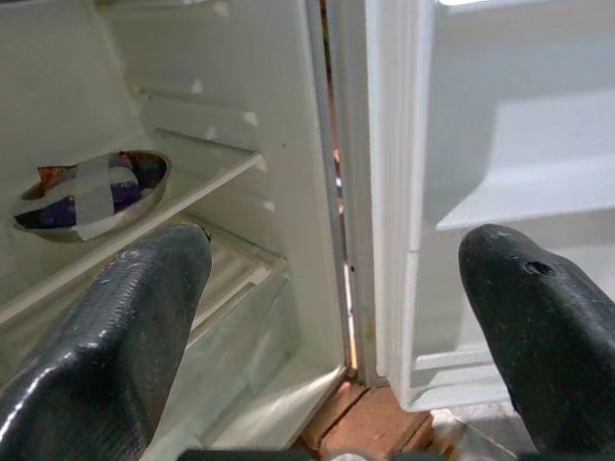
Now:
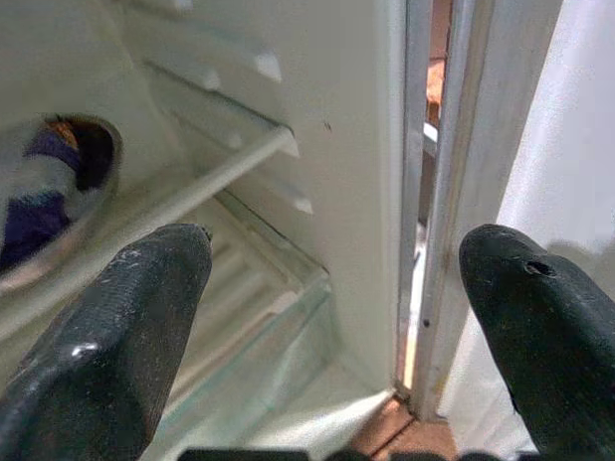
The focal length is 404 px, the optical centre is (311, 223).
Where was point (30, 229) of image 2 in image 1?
[129, 196]
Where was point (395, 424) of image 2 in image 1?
[349, 398]
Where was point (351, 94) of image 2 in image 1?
[295, 125]
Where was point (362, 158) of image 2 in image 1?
[303, 160]
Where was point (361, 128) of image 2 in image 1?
[301, 142]
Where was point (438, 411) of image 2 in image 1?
[377, 370]
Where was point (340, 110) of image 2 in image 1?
[290, 135]
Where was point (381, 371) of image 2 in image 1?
[331, 347]
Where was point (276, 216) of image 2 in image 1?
[248, 224]
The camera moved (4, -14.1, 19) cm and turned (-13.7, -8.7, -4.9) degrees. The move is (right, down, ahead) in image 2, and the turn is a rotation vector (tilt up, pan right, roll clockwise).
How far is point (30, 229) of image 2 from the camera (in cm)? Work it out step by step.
Match in image 1: (129, 196)
Lens distortion: small
Without the rotation = (129, 196) rotated by (13.7, 8.7, 4.9) degrees = (199, 87)
Parallax in x = 199 - 30 = 169 px
Pixels from centre = 199 - 311 = -112 px
Depth = (focal length × move right - pixels from centre × move ahead) / parallax = (404 × 4 - (-112) × 19) / 169 = (1616 - (-2128)) / 169 = 3744 / 169 = 22.2 cm
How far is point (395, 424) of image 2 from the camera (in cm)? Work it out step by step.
Match in image 1: (349, 398)
Lens distortion: small
Without the rotation = (349, 398) rotated by (13.7, 8.7, 4.9) degrees = (397, 300)
Parallax in y = 300 - 424 = -124 px
Pixels from centre = 300 - 223 = 77 px
Depth = (focal length × move down - pixels from centre × move ahead) / parallax = (404 × (-14.1) - 77 × 19) / (-124) = (-5696.4 - 1463) / (-124) = -7159.4 / (-124) = 57.7 cm
